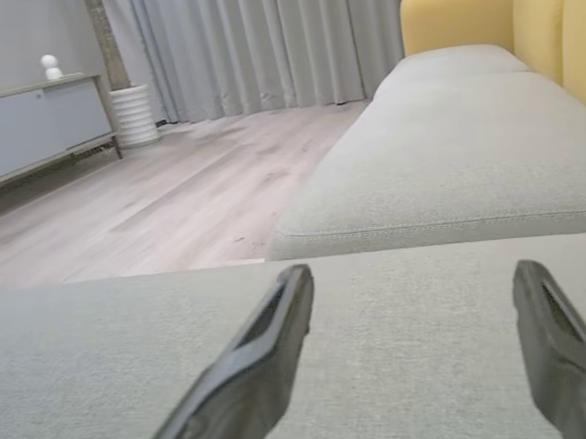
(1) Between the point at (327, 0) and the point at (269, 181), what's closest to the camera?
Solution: The point at (269, 181), I think.
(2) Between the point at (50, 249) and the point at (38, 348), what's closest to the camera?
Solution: The point at (38, 348), I think.
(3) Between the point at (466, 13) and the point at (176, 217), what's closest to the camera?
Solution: The point at (176, 217), I think.
